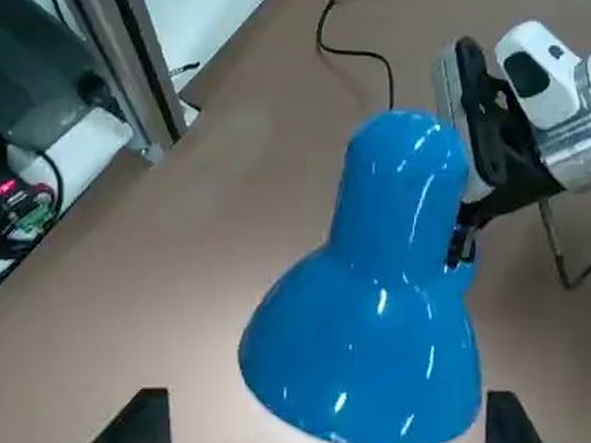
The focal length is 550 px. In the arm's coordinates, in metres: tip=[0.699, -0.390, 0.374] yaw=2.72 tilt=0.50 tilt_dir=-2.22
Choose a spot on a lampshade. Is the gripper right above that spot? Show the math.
Lampshade: pixel (359, 348)
Going straight down, the gripper lands at: (322, 406)
Error right in the image: about 0.013 m
Error up in the image: about 0.021 m
Image right, in the arm's axes = (cos(yaw), sin(yaw)) = (cos(2.72), sin(2.72)) = (-0.912, 0.409)
Image up, in the arm's axes = (-sin(yaw), cos(yaw)) = (-0.409, -0.912)
Move = error right * image right + error up * image up = 0.013 * (-0.912, 0.409) + 0.021 * (-0.409, -0.912) = (-0.020, -0.014) m
Goal = tip + move = (0.699, -0.390) + (-0.020, -0.014) = (0.679, -0.404) m
Distance to move = sqrt((-0.020)^2 + (-0.014)^2) = 0.024 m
Lined up (within 0.02 m)? 0.024 >= 0.02, so no
